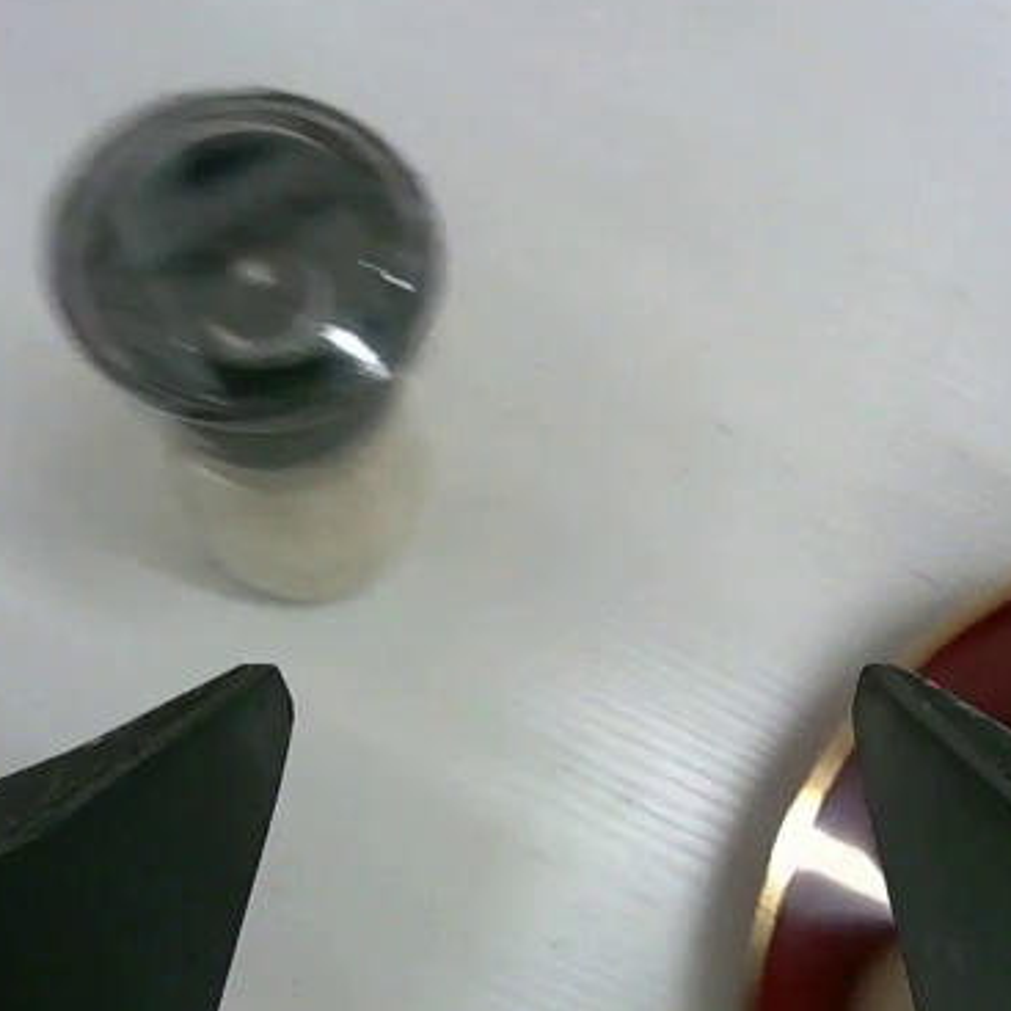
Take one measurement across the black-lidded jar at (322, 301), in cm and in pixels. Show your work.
Physical size: about 5.5 cm
Endpoints: (156, 409), (436, 229)
Apparent size = sqrt((436 - 156)^2 + (409 - 229)^2) = 333 px
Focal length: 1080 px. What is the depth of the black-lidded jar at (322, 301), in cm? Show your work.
Distance = focal length * physical size / apparent size = 1080 * 5.5 / 333 = 17.8 cm
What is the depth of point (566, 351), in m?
0.324
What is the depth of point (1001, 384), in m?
0.349
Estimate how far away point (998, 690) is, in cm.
31.8
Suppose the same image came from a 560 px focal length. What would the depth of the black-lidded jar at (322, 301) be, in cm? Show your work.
Distance = focal length * physical size / apparent size = 560 * 5.5 / 333 = 9.2 cm
